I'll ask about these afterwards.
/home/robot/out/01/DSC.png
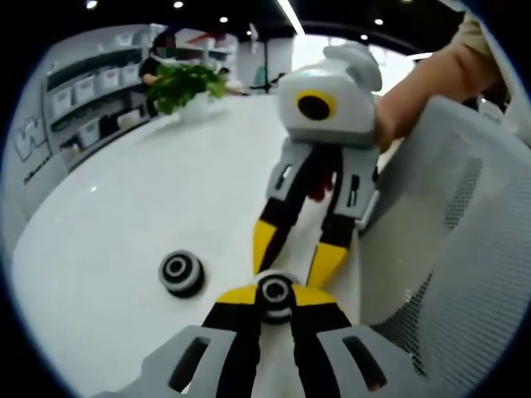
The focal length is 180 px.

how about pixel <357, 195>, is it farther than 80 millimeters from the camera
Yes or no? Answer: yes
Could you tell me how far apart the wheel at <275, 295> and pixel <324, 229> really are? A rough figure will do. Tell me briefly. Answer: Somewhere around 63 millimeters.
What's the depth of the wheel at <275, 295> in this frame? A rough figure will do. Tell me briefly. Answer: Approximately 123 millimeters.
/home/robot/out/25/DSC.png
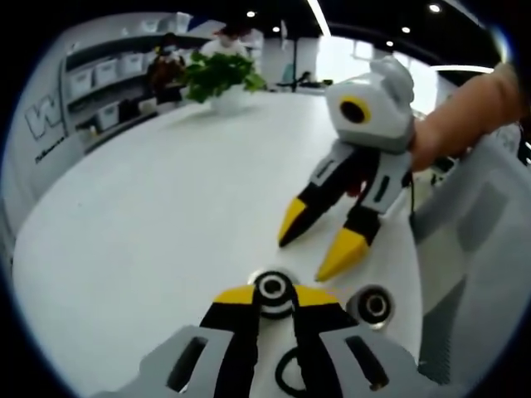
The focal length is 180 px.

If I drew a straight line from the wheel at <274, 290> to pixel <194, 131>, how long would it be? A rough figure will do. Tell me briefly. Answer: Best guess: 521 millimeters.
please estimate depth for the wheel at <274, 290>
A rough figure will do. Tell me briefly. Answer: The wheel at <274, 290> sits about 119 millimeters away.
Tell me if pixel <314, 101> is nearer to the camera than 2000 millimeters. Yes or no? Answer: yes
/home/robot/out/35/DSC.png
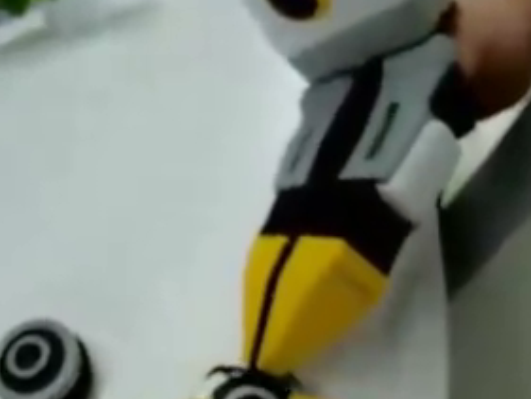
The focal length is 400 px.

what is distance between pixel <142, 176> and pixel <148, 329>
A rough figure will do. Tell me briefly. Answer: About 124 millimeters, straight-line.
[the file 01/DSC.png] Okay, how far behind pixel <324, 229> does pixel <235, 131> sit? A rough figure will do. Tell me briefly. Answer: That's about 369 millimeters.
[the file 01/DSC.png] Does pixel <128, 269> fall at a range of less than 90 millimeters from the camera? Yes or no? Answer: no
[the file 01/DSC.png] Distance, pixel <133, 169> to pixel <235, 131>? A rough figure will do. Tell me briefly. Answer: Approximately 316 millimeters.
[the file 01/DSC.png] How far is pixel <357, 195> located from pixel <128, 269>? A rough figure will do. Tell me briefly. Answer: Just about 245 millimeters.
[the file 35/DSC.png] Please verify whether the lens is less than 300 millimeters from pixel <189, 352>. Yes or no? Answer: yes
